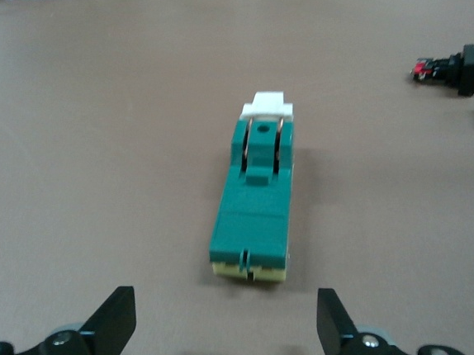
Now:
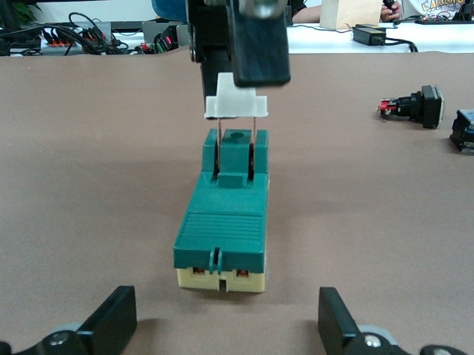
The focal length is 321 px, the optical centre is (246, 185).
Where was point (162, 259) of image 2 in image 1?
[199, 246]
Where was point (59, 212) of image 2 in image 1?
[106, 195]
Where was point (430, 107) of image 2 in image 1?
[468, 75]
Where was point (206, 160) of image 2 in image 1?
[235, 154]
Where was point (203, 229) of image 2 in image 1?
[233, 230]
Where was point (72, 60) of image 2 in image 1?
[92, 3]
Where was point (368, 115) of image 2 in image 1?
[401, 78]
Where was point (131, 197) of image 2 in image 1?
[167, 180]
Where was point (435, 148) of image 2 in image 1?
[466, 122]
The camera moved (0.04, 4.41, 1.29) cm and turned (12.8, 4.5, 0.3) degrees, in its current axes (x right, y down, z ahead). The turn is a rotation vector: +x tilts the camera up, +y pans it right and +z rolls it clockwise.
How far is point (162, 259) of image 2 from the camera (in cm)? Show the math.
Match in image 1: (199, 246)
Lens distortion: small
Corrected for the turn = (199, 246) rotated by (-12.8, -4.5, -0.3) degrees = (169, 327)
Parallax in y = 327 - 259 = 68 px
Pixels from centre = 327 - 185 = 142 px
Depth = (focal length × move down - pixels from centre × move ahead) / parallax = (321 × 4.41 - 142 × 1.29) / 68 = (1415.61 - 183.18) / 68 = 1232.43 / 68 = 18.1 cm
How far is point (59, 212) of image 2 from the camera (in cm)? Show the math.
Match in image 1: (106, 195)
Lens distortion: small
Corrected for the turn = (106, 195) rotated by (-12.8, -4.5, -0.3) degrees = (70, 271)
Parallax in y = 271 - 212 = 59 px
Pixels from centre = 271 - 185 = 86 px
Depth = (focal length × move down - pixels from centre × move ahead) / parallax = (321 × 4.41 - 86 × 1.29) / 59 = (1415.61 - 110.94) / 59 = 1304.67 / 59 = 22.1 cm
